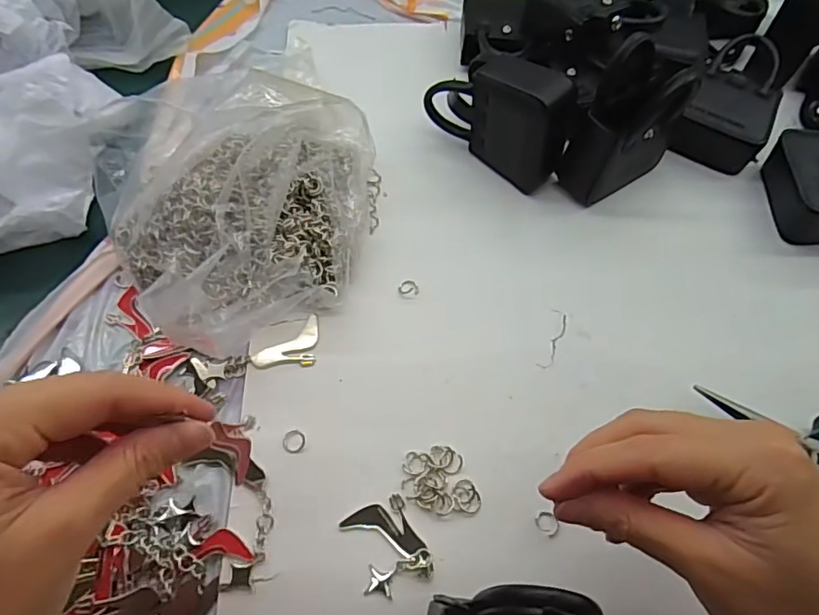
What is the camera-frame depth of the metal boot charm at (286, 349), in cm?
32.5
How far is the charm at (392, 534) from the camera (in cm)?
27.7
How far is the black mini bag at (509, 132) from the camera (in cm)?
36.9
